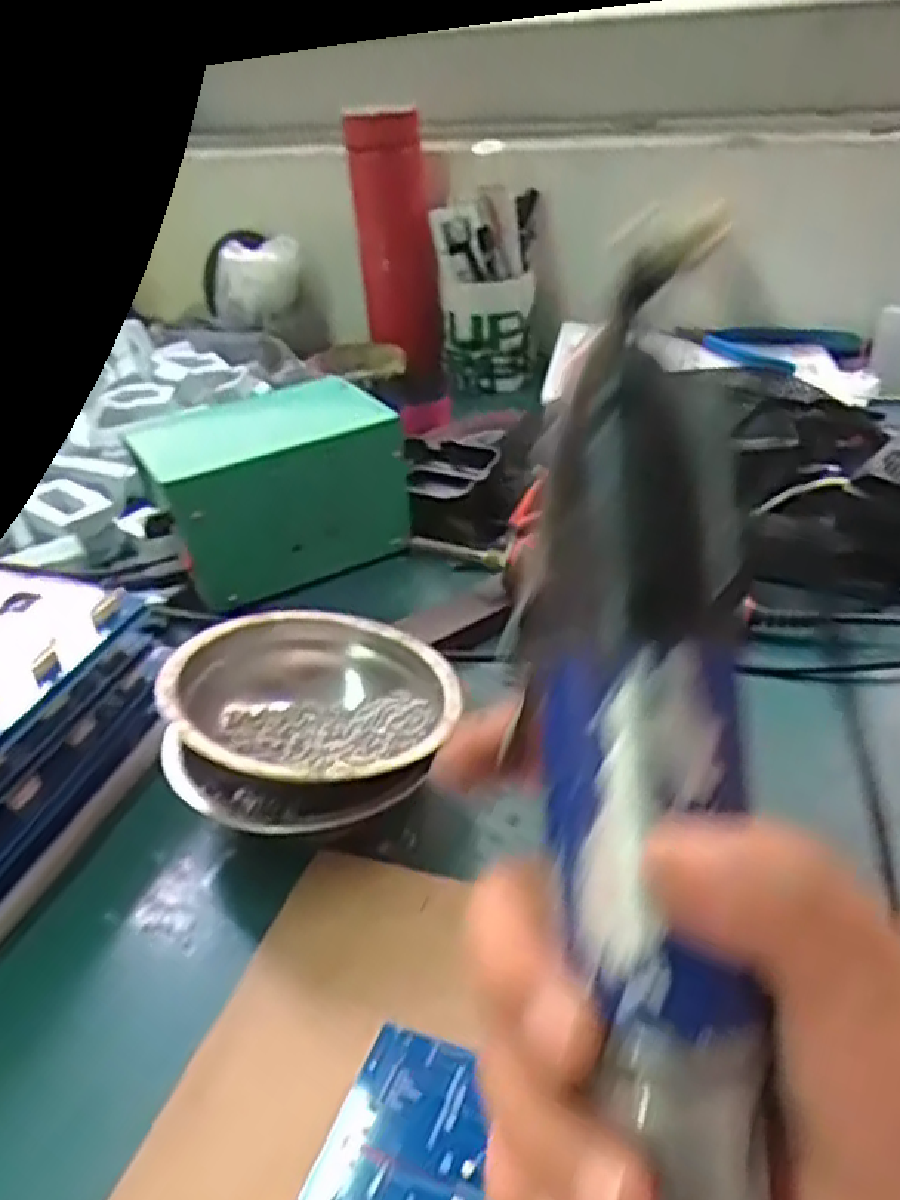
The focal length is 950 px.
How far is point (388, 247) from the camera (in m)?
0.744
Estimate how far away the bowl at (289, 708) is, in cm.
43.0
